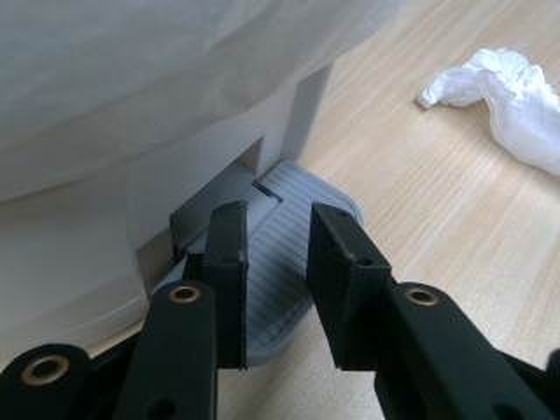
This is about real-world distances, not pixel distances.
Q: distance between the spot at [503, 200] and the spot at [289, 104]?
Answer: approx 99 mm
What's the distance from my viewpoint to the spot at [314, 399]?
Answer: Approximately 104 mm.
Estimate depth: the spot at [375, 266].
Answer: I'd say 71 mm.
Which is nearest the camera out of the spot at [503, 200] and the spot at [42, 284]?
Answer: I'd say the spot at [42, 284].
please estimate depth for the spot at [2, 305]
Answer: 60 mm from the camera.
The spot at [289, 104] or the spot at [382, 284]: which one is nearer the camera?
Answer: That's the spot at [382, 284].
